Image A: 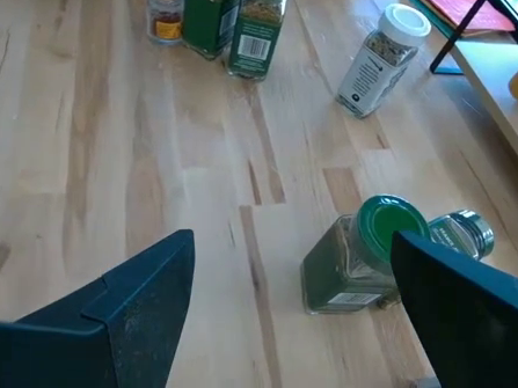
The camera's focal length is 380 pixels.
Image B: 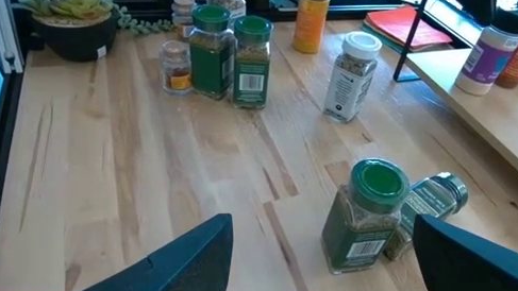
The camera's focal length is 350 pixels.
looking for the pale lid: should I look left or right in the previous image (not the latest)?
Right

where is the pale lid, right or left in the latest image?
Right

